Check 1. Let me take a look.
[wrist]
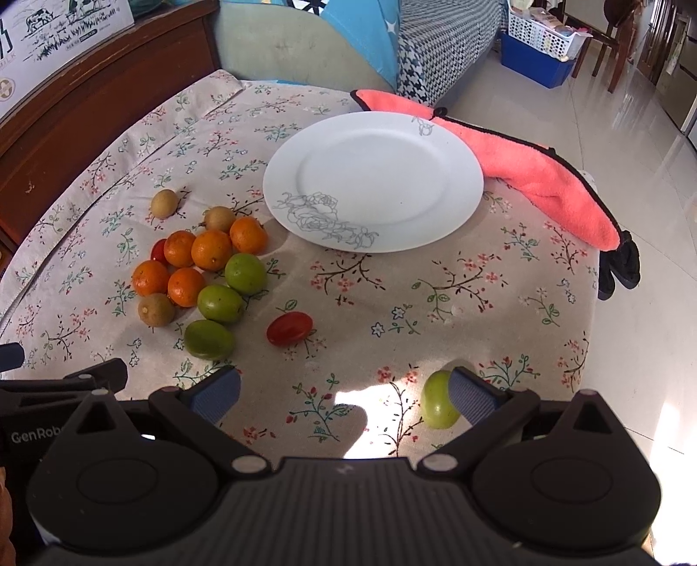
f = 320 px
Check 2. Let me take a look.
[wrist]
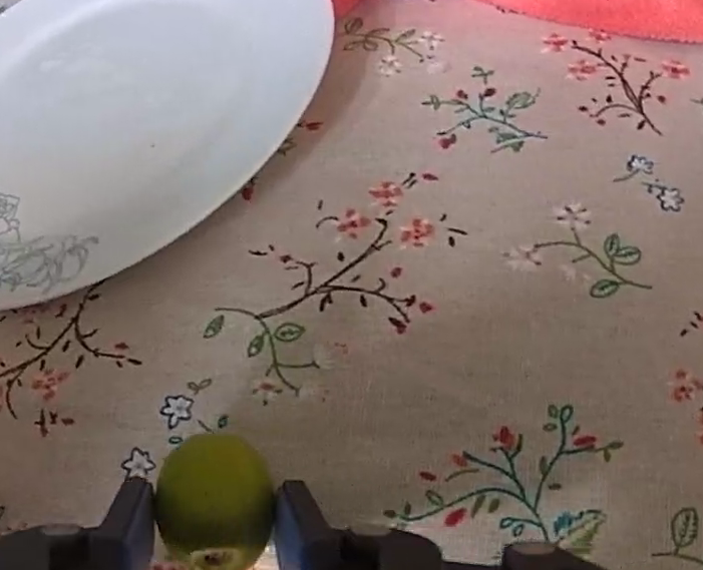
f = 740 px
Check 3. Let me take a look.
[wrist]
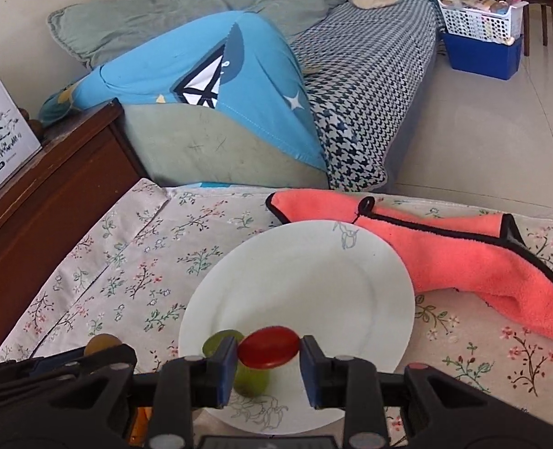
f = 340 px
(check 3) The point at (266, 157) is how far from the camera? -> The camera is 43.3cm from the point at (266, 157).
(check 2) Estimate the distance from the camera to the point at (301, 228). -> About 22.8cm.
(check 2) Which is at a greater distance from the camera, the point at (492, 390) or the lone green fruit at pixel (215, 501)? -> It would be the point at (492, 390).
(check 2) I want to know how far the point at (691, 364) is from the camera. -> Close to 18.1cm.
